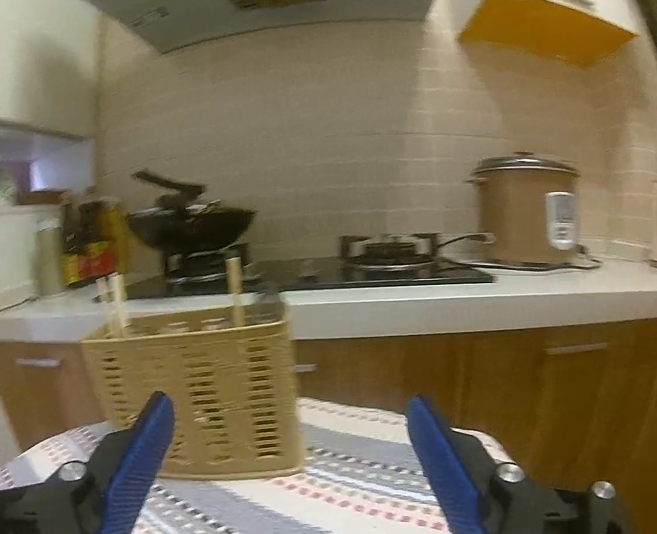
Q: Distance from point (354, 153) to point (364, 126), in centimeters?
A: 9.1 cm.
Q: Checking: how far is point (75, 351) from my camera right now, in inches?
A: 20.2 in.
